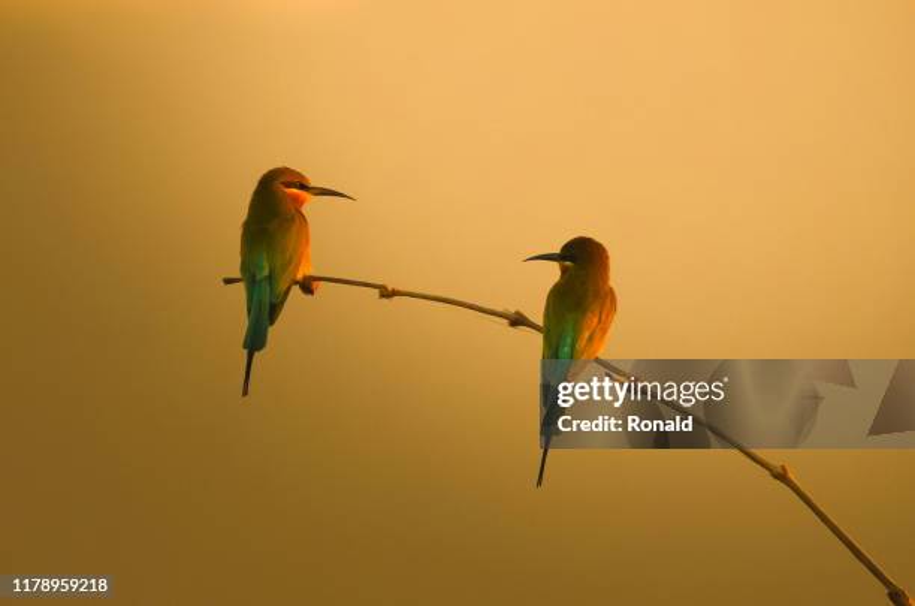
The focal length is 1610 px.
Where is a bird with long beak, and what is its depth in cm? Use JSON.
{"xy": [573, 320], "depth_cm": 133.6}
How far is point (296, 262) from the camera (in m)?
1.35
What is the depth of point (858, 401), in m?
1.94
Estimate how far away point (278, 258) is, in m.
1.34
